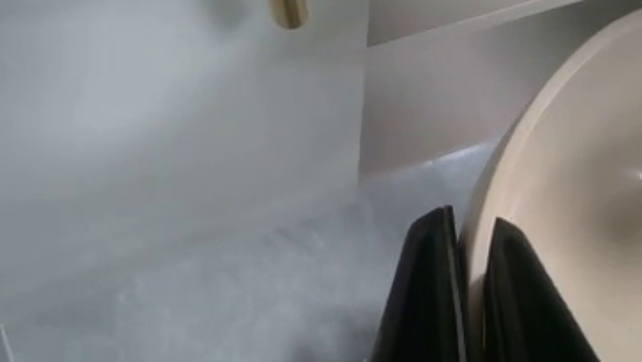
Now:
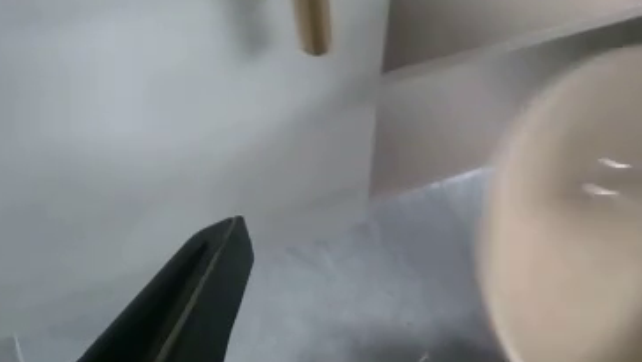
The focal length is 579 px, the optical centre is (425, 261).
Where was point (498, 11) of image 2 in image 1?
out of view
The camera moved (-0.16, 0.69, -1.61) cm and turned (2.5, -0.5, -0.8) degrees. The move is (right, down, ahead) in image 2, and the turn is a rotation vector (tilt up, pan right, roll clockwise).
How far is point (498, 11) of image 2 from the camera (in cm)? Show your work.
Same point in image 1: out of view, so can't triangulate
Depth: about 37.4 cm
